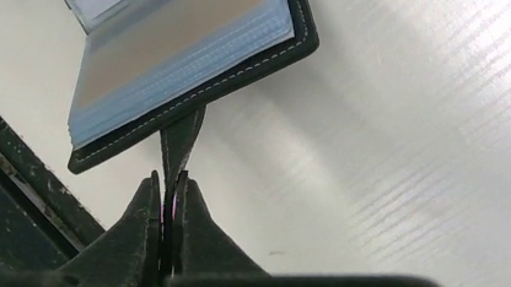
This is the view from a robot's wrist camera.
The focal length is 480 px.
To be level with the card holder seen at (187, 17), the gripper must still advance 0.06 metres.
